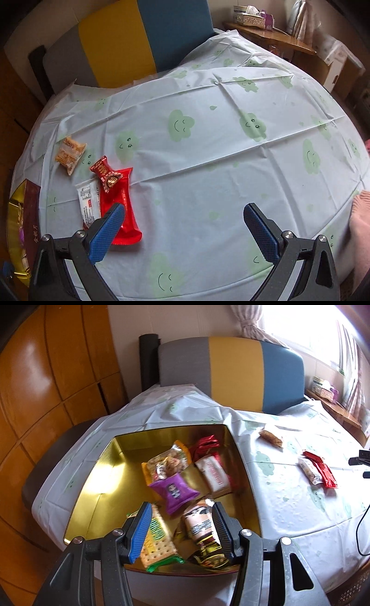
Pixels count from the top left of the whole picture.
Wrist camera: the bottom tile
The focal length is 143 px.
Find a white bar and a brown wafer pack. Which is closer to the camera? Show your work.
White bar: at (213, 473), depth ≈ 23.1 cm
Brown wafer pack: at (201, 527), depth ≈ 15.5 cm
Compare the depths: 15.5 < 23.1
Closer to the camera: brown wafer pack
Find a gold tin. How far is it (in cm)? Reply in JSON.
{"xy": [97, 476], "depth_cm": 25.8}
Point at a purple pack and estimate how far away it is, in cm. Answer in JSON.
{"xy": [175, 490], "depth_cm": 20.9}
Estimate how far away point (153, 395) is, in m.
0.712
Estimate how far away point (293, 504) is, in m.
0.191
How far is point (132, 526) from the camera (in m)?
0.083
